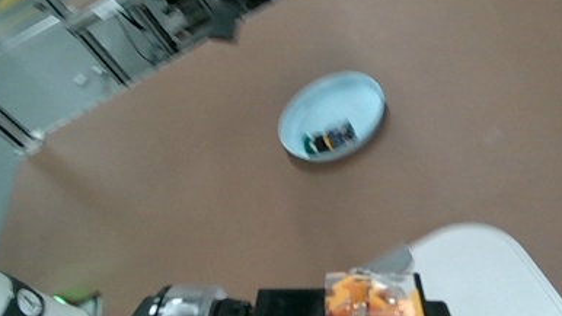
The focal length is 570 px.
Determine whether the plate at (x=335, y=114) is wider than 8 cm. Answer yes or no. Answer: yes
